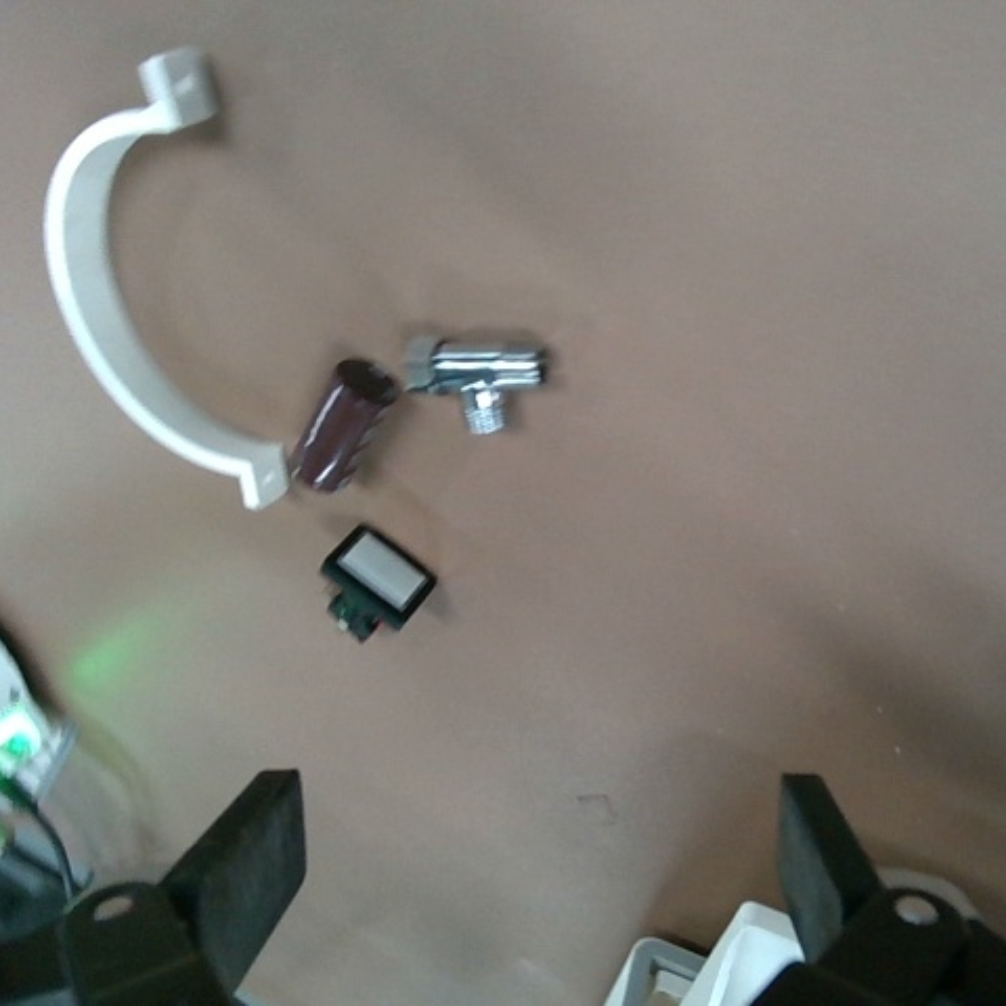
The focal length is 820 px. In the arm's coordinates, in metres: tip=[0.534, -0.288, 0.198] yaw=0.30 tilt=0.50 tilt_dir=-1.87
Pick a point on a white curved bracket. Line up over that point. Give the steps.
White curved bracket: pixel (177, 82)
Where the gripper would land: (706, 435)
Offset right in the image ≈ -0.209 m
Offset up in the image ≈ 0.135 m
Image right, in the arm's axes = (cos(yaw), sin(yaw)) = (cos(0.30), sin(0.30)) = (0.955, 0.296)
Image up, in the arm's axes = (-sin(yaw), cos(yaw)) = (-0.296, 0.955)
Move = offset right * image right + offset up * image up = -0.209 * (0.955, 0.296) + 0.135 * (-0.296, 0.955) = (-0.240, 0.067) m
Target = tip + move = (0.534, -0.288) + (-0.240, 0.067) = (0.294, -0.221) m
Length of the move = sqrt((-0.240)^2 + 0.067^2) = 0.249 m
Lined up before the move (within 0.02 m)? 0.249 >= 0.02, so no
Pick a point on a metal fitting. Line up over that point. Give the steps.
Metal fitting: pixel (493, 365)
Where the gripper would land: (706, 435)
Offset right in the image ≈ -0.085 m
Offset up in the image ≈ 0.029 m
Image right, in the arm's axes = (cos(yaw), sin(yaw)) = (cos(0.30), sin(0.30)) = (0.955, 0.296)
Image up, in the arm's axes = (-sin(yaw), cos(yaw)) = (-0.296, 0.955)
Move = offset right * image right + offset up * image up = -0.085 * (0.955, 0.296) + 0.029 * (-0.296, 0.955) = (-0.090, 0.003) m
Target = tip + move = (0.534, -0.288) + (-0.090, 0.003) = (0.444, -0.285) m
Length of the move = sqrt((-0.090)^2 + 0.003^2) = 0.090 m
Lined up before the move (within 0.02 m)? 0.090 >= 0.02, so no
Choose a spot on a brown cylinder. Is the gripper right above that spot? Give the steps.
Brown cylinder: pixel (359, 397)
Where the gripper would land: (706, 435)
Offset right in the image ≈ -0.147 m
Offset up in the image ≈ 0.013 m
Image right, in the arm's axes = (cos(yaw), sin(yaw)) = (cos(0.30), sin(0.30)) = (0.955, 0.296)
Image up, in the arm's axes = (-sin(yaw), cos(yaw)) = (-0.296, 0.955)
Move = offset right * image right + offset up * image up = -0.147 * (0.955, 0.296) + 0.013 * (-0.296, 0.955) = (-0.144, -0.031) m
Target = tip + move = (0.534, -0.288) + (-0.144, -0.031) = (0.390, -0.319) m
Length of the move = sqrt((-0.144)^2 + (-0.031)^2) = 0.147 m
Lined up (within 0.02 m)? 0.147 >= 0.02, so no
